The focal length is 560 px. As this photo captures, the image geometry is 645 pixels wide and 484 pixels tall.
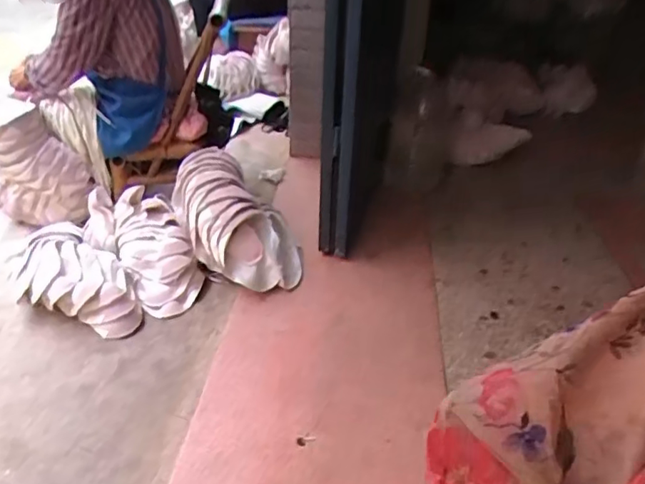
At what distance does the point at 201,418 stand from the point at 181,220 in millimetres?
579

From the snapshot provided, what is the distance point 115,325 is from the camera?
1371mm

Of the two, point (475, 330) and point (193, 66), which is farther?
point (193, 66)

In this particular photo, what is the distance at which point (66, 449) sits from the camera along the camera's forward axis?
3.582 feet

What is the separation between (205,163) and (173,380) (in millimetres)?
605

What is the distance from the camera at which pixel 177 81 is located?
1643mm

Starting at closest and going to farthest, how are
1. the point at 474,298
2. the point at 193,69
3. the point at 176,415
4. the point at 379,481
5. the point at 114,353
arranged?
the point at 379,481
the point at 176,415
the point at 114,353
the point at 474,298
the point at 193,69

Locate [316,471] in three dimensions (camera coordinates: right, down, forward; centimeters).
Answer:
(-1.1, 41.9, 103.0)

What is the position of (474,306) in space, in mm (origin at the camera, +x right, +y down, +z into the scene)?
(393, 167, 1455)

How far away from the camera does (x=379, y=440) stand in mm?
1099

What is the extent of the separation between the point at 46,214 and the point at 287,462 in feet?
3.838

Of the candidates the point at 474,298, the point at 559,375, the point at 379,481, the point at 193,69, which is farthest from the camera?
the point at 193,69

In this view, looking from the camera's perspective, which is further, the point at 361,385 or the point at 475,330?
the point at 475,330

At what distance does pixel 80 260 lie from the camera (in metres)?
1.406

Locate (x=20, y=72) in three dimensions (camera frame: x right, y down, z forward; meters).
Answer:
(-0.916, -0.514, 1.710)

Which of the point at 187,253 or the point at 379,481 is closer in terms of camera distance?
the point at 379,481

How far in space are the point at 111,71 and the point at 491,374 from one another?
5.101ft

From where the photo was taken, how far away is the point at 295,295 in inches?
59.06

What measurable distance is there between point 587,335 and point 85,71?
1.628 meters

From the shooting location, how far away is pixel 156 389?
124.3 cm

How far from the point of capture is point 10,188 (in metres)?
1.721

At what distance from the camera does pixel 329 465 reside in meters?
1.045

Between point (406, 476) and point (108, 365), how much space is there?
713 mm
